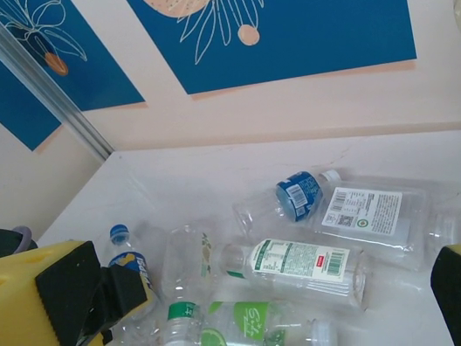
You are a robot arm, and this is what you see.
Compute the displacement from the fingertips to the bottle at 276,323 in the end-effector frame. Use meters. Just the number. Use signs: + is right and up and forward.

+0.013, -0.253, +0.155

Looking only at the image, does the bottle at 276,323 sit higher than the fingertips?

no

